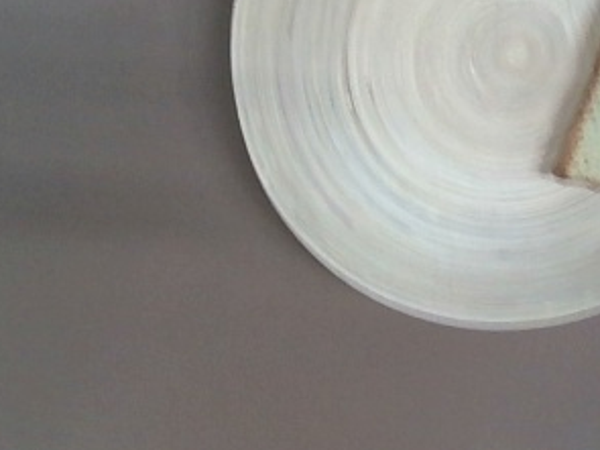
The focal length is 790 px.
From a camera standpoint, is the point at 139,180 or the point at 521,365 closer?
the point at 139,180

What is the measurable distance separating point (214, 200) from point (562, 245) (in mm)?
205

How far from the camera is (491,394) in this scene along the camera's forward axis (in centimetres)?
50.8

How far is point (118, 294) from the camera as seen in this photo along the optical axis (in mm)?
490

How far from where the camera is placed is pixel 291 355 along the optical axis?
502 mm

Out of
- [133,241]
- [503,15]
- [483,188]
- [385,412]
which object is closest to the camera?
[503,15]

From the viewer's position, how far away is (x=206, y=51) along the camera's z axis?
44.3 centimetres

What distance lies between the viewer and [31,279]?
488 millimetres

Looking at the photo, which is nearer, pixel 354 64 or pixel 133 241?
pixel 354 64

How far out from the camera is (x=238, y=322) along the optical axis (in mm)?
495

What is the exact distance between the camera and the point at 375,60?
42.4 cm

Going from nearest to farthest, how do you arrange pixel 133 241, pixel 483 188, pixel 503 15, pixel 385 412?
1. pixel 503 15
2. pixel 483 188
3. pixel 133 241
4. pixel 385 412

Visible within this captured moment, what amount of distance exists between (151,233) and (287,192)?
0.097 m

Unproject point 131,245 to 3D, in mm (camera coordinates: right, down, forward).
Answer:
(-100, 12, 480)

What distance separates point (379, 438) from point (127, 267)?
0.197 metres

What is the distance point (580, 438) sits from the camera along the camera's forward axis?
1.691 feet

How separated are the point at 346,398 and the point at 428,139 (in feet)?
0.588

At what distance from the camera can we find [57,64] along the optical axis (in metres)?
0.445

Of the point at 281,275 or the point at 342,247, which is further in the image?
the point at 281,275

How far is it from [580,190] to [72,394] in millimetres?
338

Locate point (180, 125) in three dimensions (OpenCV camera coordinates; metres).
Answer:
(-0.068, -0.058, 0.456)

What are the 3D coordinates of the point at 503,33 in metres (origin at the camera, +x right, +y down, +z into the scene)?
(0.112, -0.105, 0.423)

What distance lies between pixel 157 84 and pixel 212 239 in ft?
0.318
